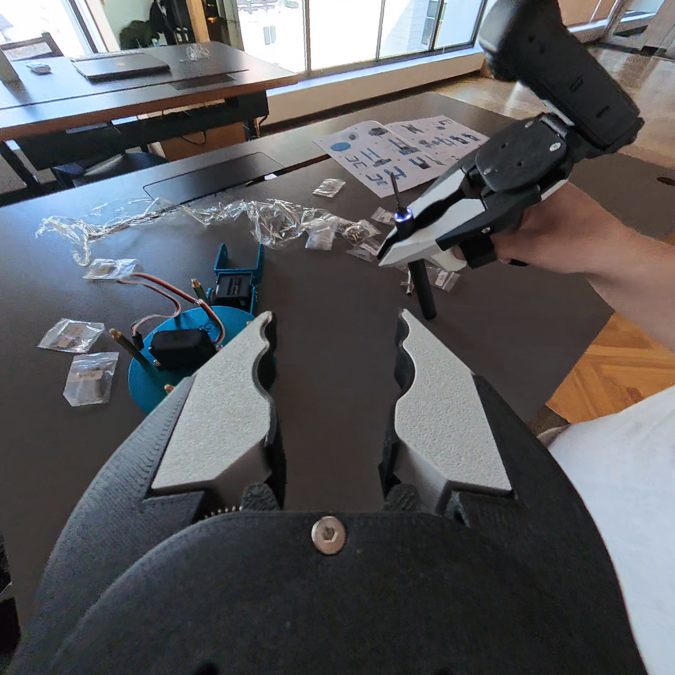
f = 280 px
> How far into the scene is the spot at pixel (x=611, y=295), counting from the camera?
About 0.251 m.
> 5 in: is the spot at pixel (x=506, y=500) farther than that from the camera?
No.
